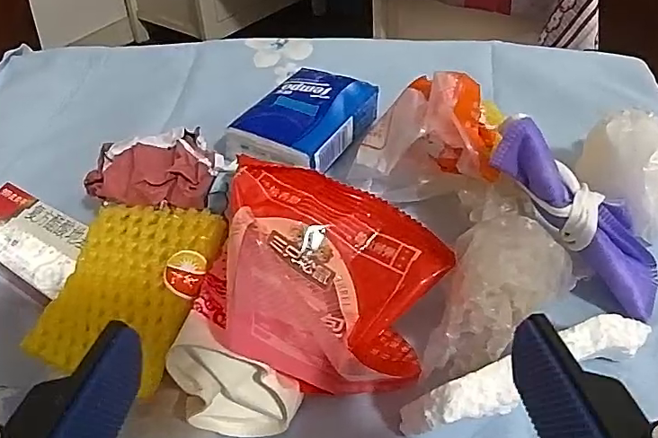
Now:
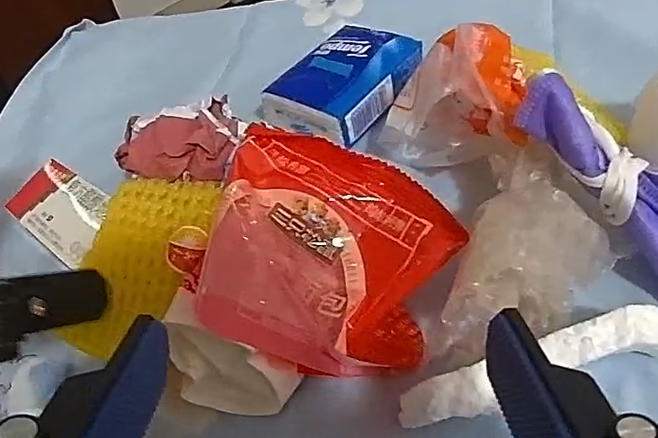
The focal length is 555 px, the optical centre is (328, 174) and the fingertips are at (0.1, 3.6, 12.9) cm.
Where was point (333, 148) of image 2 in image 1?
[324, 180]
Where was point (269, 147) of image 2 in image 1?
[260, 178]
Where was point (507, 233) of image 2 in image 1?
[497, 255]
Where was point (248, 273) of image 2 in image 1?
[254, 296]
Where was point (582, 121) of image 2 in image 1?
[550, 160]
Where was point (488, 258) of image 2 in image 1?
[484, 276]
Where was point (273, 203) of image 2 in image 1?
[270, 230]
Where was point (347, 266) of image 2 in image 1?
[340, 290]
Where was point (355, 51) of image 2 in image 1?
[317, 93]
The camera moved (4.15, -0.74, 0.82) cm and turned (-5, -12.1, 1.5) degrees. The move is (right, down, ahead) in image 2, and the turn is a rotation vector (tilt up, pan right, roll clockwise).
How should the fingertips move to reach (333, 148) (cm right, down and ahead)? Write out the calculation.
Same point in image 1: (324, 180)
Lens distortion: small
Corrected for the turn = (324, 180) rotated by (5, 12.1, -1.5) degrees = (443, 129)
Shift in x = 443 - 333 = 110 px
Pixels from centre = 443 - 328 = 115 px
Depth = (focal length · move right - pixels from centre · move ahead) / shift = (555 · 4.15 - 115 · 0.82) / 110 = (2303.25 - 94.3) / 110 = 2208.95 / 110 = 20.1 cm
Right of the camera = (x - centre x) · depth / focal length = (333 - 328) · 20.1 / 555 = 0.2 cm
Down from the camera = (y - centre y) · depth / focal length = (148 - 174) · 20.1 / 555 = -0.9 cm
From the fingertips = (right, down, depth) - fingertips = (0.2, -0.9, 20.1) - (0.1, 3.6, 12.9) = (0.1, -4.5, 7.2) cm
Between the fingers? no
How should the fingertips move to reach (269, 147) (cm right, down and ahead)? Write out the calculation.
Same point in image 1: (260, 178)
Lens distortion: small
Corrected for the turn = (260, 178) rotated by (5, 12.1, -1.5) degrees = (377, 130)
Shift in x = 377 - 269 = 108 px
Pixels from centre = 377 - 328 = 49 px
Depth = (focal length · move right - pixels from centre · move ahead) / shift = (555 · 4.15 - 49 · 0.82) / 108 = (2303.25 - 40.18) / 108 = 2263.07 / 108 = 21.0 cm
Right of the camera = (x - centre x) · depth / focal length = (269 - 328) · 21.0 / 555 = -2.2 cm
Down from the camera = (y - centre y) · depth / focal length = (147 - 174) · 21.0 / 555 = -1.0 cm
From the fingertips = (right, down, depth) - fingertips = (-2.2, -1.0, 21.0) - (0.1, 3.6, 12.9) = (-2.3, -4.6, 8.1) cm
Between the fingers? no
